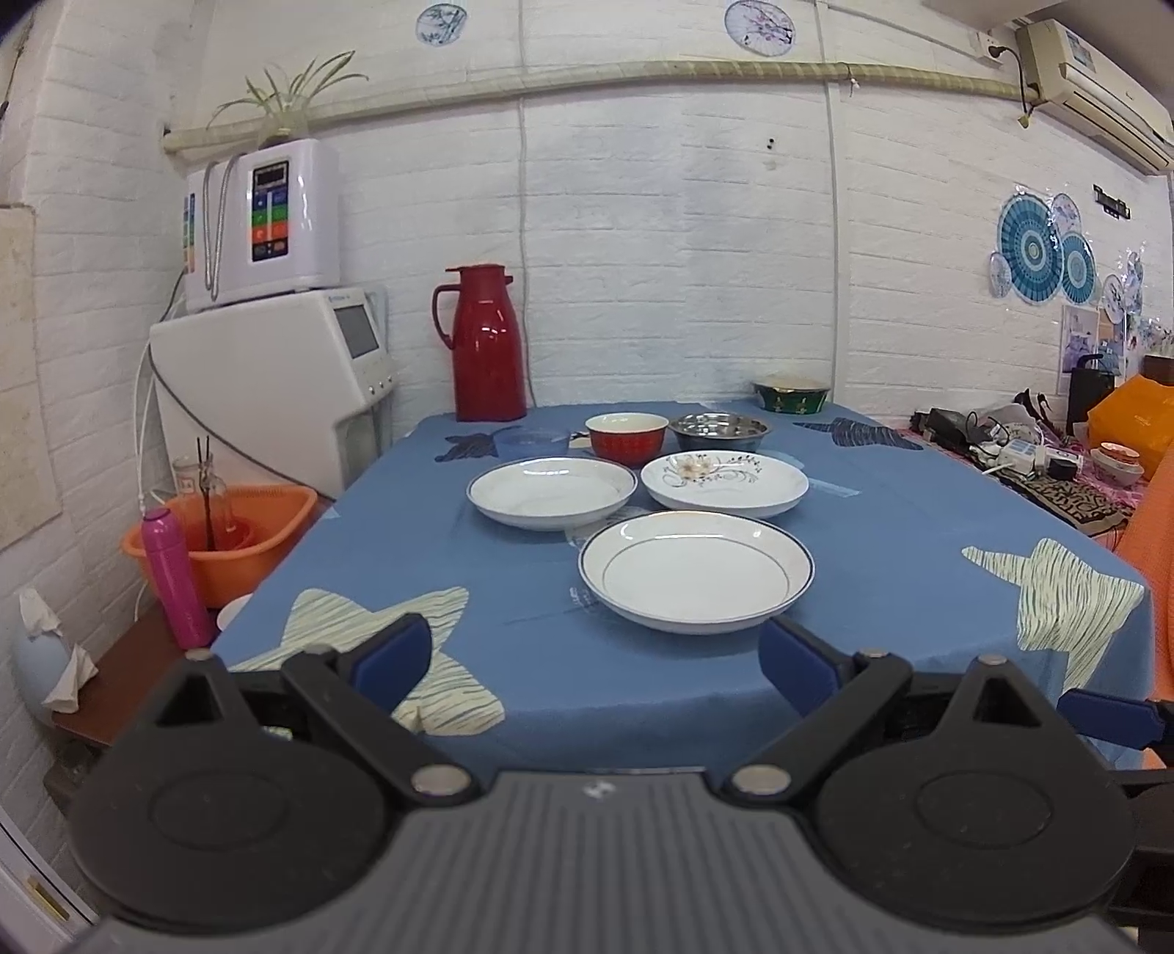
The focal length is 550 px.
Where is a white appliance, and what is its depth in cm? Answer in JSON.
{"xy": [287, 376], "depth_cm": 79.7}
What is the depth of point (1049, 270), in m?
1.078
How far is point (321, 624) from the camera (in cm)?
36.6
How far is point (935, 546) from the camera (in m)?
0.459
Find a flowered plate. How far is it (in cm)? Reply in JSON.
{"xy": [723, 481], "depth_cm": 62.1}
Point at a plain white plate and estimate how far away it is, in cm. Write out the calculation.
Location: (548, 492)
Endpoints: (467, 493), (632, 493)
Size in the image = 632 − 467 = 165 px
Real size ≈ 17.1 cm
Distance from the camera = focal length × real size ÷ size in the image = 550 × 17.1 ÷ 165 = 57.0 cm
